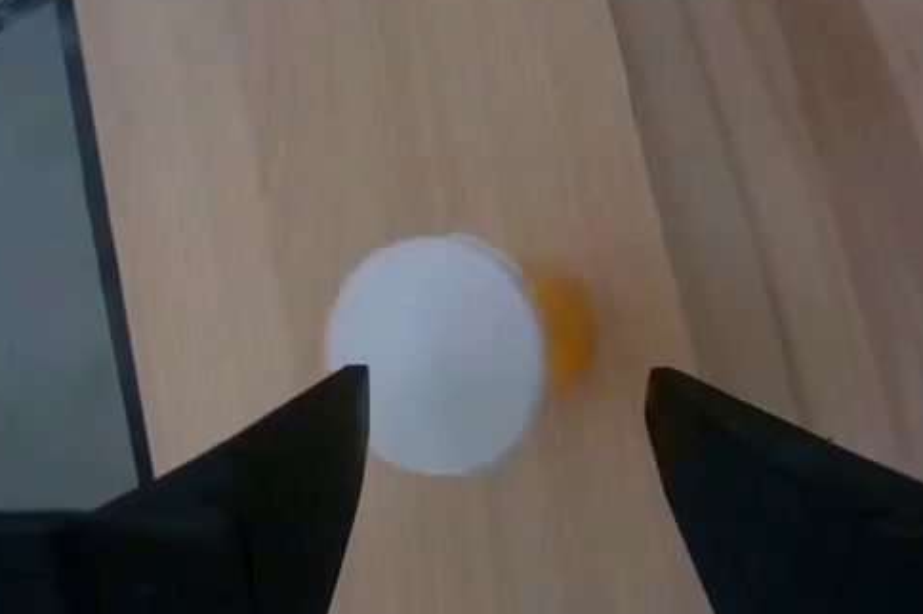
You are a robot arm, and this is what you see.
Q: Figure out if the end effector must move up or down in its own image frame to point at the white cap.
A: up
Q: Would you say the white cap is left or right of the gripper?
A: left
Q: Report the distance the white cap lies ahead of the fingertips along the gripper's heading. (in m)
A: ~0.007 m
